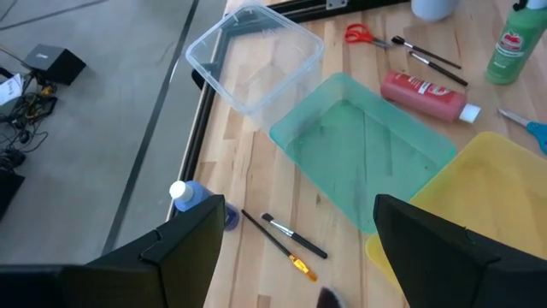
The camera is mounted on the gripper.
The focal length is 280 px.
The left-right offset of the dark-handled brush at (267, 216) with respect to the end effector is 3 centimeters left.
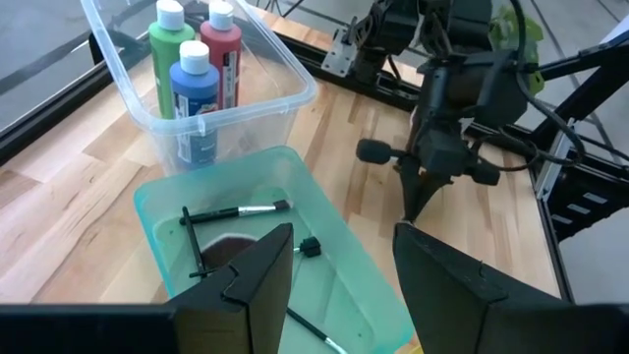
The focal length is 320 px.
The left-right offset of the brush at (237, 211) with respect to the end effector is 11 centimeters left.
